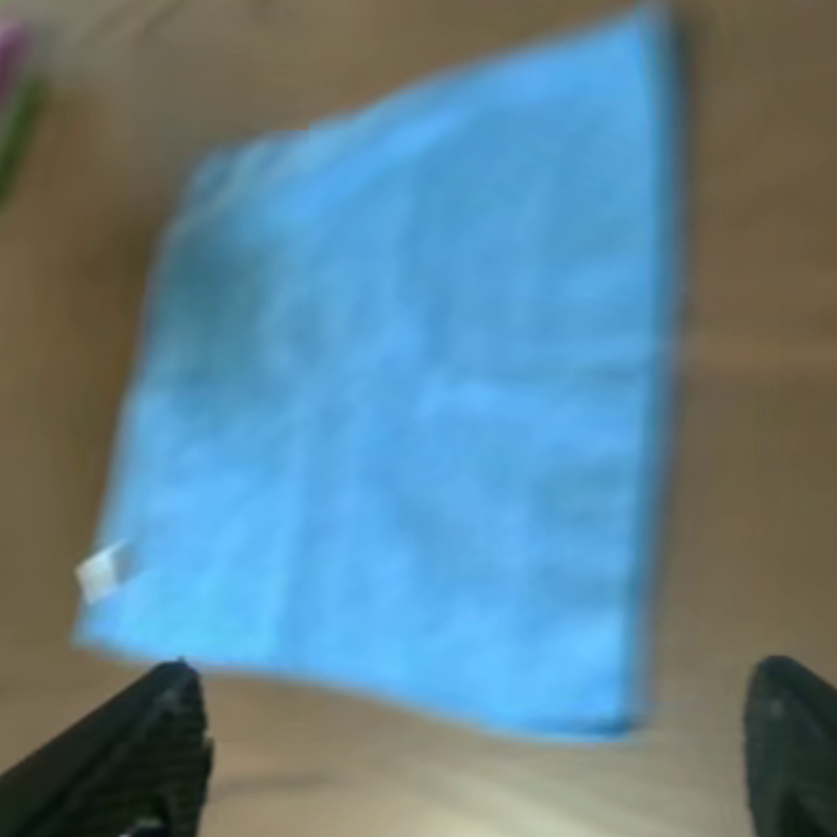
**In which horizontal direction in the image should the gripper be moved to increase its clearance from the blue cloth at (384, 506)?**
Right

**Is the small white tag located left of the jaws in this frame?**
Yes

